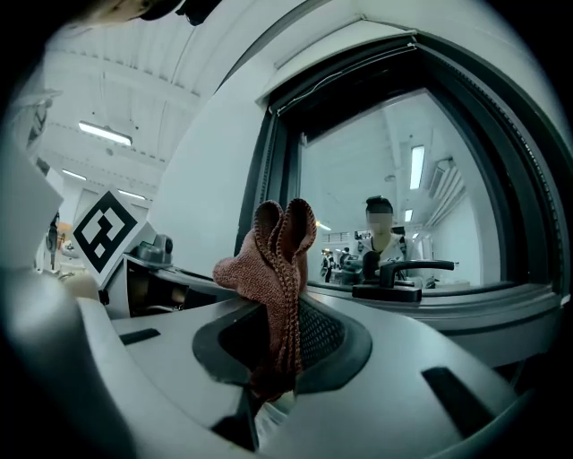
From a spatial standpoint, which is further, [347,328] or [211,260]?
[211,260]

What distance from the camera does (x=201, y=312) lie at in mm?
59

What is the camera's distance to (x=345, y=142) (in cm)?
178.2

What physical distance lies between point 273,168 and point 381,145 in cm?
217.2

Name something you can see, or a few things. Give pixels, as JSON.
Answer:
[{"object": "black window handle", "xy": [423, 264]}]

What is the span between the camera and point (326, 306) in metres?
0.076

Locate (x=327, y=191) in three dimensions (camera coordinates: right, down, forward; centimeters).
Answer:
(100.9, -87.7, 322.9)

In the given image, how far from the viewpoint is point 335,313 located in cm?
6.6

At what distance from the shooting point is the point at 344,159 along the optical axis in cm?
212.7

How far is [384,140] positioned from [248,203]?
2275 mm

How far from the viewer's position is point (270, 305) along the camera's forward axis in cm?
8.8

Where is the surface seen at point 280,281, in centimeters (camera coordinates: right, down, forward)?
(-0.4, 3.9, 9.2)

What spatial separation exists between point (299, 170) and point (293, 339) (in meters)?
0.641

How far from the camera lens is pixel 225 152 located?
0.383m

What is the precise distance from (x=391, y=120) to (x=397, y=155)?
64.8 cm

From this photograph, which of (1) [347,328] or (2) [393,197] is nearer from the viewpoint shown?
(1) [347,328]

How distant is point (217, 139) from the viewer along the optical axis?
361 millimetres

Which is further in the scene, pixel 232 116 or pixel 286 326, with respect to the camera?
pixel 232 116
